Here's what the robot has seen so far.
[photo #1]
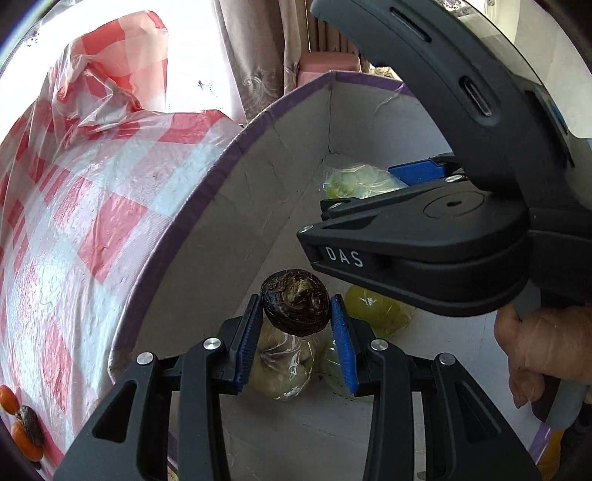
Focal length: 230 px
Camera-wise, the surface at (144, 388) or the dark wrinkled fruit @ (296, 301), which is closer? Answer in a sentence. The surface at (144, 388) is closest.
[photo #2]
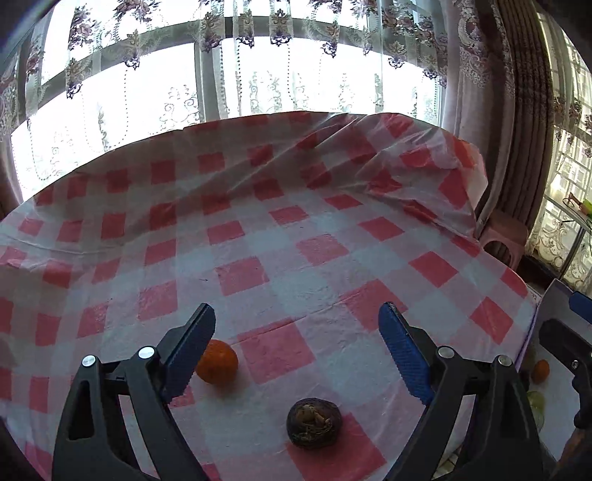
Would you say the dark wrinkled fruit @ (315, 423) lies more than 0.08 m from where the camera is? Yes.
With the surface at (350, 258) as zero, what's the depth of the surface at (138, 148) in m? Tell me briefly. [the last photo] About 0.087 m further away.
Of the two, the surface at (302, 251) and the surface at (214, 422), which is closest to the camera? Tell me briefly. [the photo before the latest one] The surface at (214, 422), it seems.
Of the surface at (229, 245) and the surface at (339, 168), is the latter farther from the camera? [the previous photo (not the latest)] Yes.
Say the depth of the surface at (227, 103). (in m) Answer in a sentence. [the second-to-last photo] Its depth is about 0.904 m.
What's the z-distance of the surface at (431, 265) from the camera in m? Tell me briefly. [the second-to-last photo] Maybe 0.041 m.
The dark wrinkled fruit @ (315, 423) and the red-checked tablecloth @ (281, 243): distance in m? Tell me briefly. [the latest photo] Straight line: 0.241 m.
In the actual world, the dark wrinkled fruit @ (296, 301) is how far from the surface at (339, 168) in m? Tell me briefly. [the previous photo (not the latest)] Straight line: 0.202 m.
